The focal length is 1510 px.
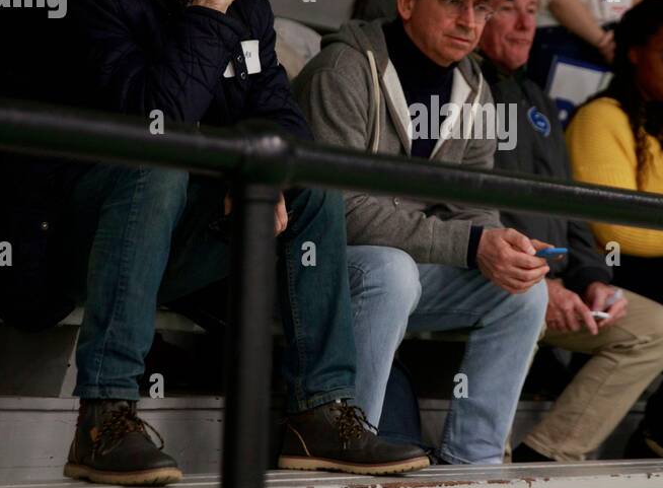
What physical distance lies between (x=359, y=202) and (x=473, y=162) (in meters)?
0.43

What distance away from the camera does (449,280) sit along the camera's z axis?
289 centimetres

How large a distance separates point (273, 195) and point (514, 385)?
154 cm

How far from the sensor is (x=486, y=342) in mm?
2914

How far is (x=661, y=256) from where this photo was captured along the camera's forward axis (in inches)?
141

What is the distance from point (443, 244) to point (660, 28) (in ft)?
3.78

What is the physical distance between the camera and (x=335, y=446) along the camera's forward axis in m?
2.48

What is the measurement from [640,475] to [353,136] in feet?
2.81

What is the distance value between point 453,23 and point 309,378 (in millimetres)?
902

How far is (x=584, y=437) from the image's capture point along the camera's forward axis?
322 centimetres

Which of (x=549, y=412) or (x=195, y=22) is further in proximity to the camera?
(x=549, y=412)

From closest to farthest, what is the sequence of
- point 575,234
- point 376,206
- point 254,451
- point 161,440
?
point 254,451, point 161,440, point 376,206, point 575,234

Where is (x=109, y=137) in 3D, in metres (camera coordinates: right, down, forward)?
(-0.19, -0.09, 1.35)

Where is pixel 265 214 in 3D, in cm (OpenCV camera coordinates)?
(-6, -3, 146)

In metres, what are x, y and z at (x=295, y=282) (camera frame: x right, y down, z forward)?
(-0.06, 0.06, 2.44)

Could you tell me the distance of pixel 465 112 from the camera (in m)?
3.09

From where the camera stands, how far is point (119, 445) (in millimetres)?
2179

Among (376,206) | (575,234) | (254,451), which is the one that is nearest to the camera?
(254,451)

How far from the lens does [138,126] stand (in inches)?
53.9

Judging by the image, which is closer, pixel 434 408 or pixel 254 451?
pixel 254 451

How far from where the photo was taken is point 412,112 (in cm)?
302

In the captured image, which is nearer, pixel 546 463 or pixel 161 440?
pixel 161 440

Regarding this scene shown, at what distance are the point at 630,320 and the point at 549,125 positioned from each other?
532 millimetres
